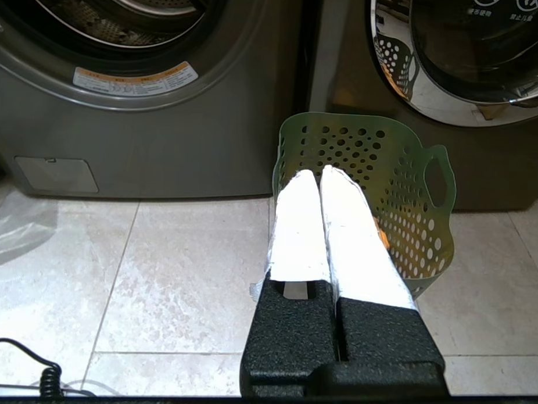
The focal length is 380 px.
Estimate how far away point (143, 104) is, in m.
0.780
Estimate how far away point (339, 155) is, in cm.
85.0
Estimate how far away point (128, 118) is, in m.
0.794
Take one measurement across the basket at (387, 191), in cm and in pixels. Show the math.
True size ≈ 38.3 cm
Opposite edges: (287, 119), (451, 237)
Size in pixels = sqrt((451 - 287)^2 + (237 - 119)^2) = 202 px
